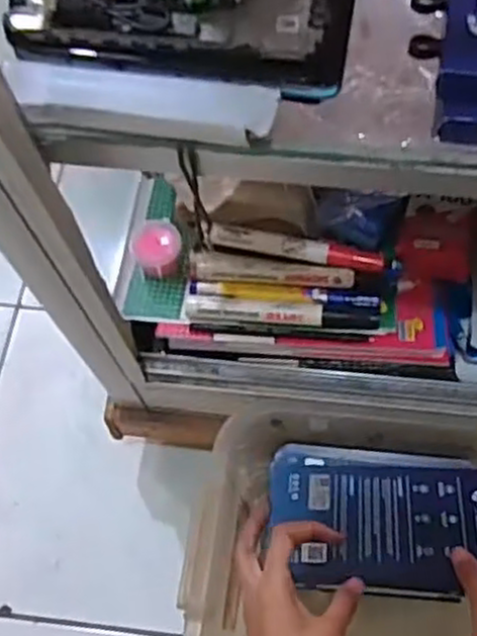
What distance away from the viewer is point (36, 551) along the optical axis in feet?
2.321

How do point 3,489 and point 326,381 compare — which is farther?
point 3,489

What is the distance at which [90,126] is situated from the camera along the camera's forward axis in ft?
1.192

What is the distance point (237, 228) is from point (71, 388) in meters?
0.292

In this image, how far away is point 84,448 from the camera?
744 millimetres

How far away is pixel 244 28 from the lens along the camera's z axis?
357 mm

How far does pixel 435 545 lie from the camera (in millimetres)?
506

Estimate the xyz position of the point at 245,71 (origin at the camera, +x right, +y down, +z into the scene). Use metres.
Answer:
(0.004, -0.118, 0.357)

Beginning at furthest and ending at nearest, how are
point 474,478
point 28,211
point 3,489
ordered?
point 3,489 → point 474,478 → point 28,211

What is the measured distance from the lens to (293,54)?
1.149 feet

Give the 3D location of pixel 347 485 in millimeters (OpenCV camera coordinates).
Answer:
(81, 125, 549)

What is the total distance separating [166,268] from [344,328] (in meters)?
0.151

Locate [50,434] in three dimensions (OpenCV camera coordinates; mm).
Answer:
(-185, 115, 754)

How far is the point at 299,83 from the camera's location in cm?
35.5

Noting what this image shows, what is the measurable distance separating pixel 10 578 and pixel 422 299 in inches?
17.78

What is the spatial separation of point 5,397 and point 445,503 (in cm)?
46.0

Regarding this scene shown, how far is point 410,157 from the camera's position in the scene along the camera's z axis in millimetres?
351

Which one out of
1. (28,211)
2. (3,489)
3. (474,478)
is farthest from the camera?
(3,489)

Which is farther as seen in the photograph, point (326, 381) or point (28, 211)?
point (326, 381)

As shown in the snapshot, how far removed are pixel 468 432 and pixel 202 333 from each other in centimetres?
22.3

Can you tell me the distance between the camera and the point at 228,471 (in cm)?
55.4

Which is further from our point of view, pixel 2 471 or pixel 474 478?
pixel 2 471

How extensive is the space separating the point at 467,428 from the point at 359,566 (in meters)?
0.149
